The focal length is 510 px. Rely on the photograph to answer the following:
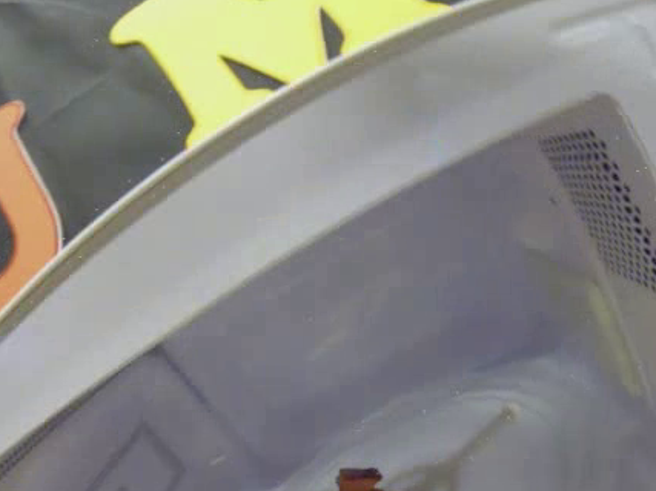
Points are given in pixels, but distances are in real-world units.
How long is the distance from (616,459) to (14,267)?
0.626m

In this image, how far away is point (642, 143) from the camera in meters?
0.100

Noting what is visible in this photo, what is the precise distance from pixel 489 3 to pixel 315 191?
0.214 feet

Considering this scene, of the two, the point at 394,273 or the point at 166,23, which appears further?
the point at 166,23

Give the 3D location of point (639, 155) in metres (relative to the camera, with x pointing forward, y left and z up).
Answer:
(0.104, -0.075, 0.030)

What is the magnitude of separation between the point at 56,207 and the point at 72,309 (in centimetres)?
49.2

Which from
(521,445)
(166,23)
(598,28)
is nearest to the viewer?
(598,28)

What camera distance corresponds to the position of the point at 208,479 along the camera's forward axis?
0.351 metres

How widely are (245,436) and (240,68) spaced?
450 mm

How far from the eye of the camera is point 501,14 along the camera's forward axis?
3.83 inches

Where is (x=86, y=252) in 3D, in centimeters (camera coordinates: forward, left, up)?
(11.5, 6.1, 0.1)

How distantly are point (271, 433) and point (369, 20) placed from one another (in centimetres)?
50.7

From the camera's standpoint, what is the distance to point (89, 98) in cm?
53.9

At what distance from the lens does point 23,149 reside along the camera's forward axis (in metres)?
0.524

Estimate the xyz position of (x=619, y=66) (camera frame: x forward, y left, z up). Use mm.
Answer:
(95, -66, 53)

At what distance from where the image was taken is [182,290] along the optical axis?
0.379 ft

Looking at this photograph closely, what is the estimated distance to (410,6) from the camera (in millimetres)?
502

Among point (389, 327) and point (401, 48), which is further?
point (389, 327)

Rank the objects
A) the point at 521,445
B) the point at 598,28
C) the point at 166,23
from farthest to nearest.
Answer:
the point at 166,23
the point at 521,445
the point at 598,28

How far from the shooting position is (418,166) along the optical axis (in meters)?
0.106

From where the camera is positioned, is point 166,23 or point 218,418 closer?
point 218,418

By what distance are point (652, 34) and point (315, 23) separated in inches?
19.39

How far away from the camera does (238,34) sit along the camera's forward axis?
52.4cm
